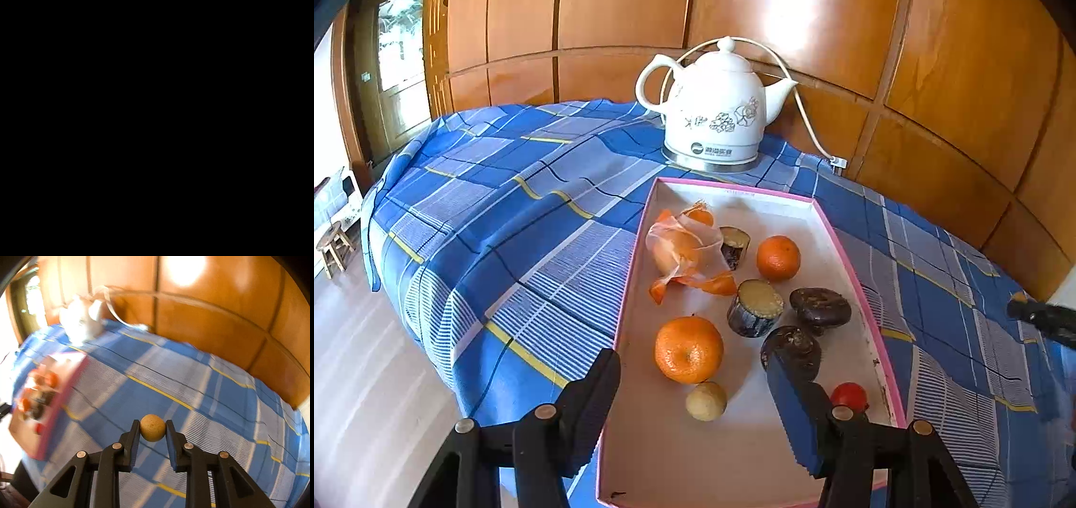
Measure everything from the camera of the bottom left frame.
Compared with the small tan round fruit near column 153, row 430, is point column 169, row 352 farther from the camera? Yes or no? Yes.
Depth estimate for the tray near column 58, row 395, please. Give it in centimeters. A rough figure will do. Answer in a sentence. The distance between the lens and the tray near column 58, row 395 is 21 cm.
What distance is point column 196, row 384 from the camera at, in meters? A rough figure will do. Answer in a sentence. Looking through the camera, point column 196, row 384 is about 0.28 m away.
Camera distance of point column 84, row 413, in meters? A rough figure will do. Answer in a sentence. The estimated depth of point column 84, row 413 from the camera is 0.22 m.
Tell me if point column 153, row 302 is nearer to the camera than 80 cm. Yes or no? Yes.
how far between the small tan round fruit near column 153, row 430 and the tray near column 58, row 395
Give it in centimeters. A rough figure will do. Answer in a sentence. The real-world distance between the small tan round fruit near column 153, row 430 and the tray near column 58, row 395 is approximately 25 cm.
